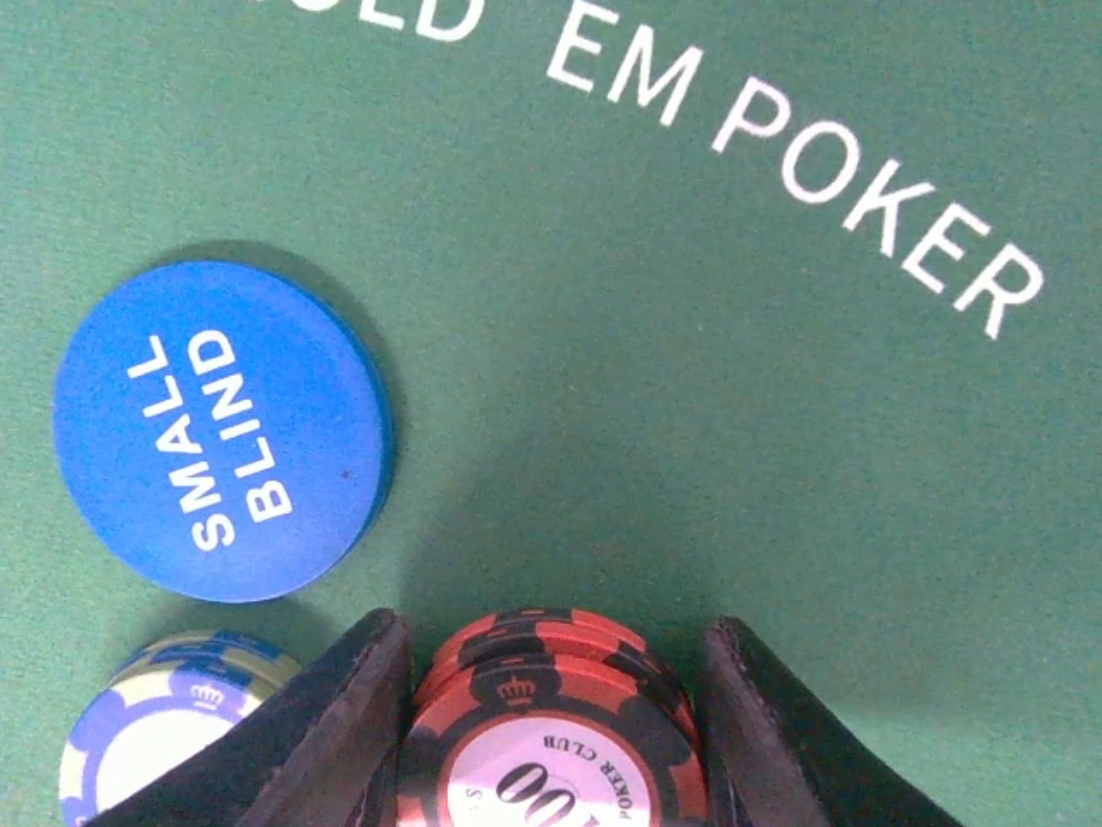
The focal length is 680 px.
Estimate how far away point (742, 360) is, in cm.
9.0
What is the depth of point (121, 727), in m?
0.094
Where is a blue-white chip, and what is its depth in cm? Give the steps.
Location: (224, 429)
Endpoints: (97, 305), (343, 551)
Span in the image = sqrt((343 - 97)^2 + (551 - 305)^2) = 348 px
True span: about 4.8 cm
Distance = focal length * true span / span in the image = 680 * 4.8 / 348 = 9.4 cm
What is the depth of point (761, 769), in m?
0.068
